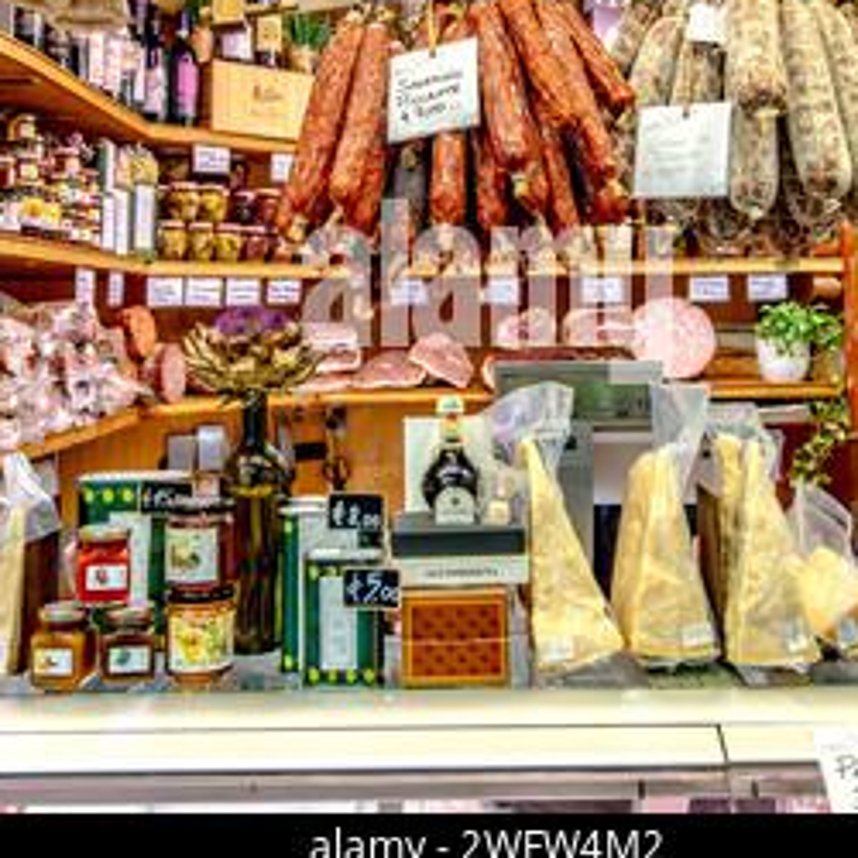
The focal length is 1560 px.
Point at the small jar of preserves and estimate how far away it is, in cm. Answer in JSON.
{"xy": [200, 636], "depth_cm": 173.3}
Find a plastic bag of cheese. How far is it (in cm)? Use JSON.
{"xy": [664, 540], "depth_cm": 176.6}
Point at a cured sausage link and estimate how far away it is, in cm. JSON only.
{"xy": [320, 128], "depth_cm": 193.9}
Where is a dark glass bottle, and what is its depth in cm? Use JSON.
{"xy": [259, 530], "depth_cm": 186.8}
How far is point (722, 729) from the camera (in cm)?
162.5
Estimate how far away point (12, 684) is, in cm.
175.2
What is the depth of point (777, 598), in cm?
172.8
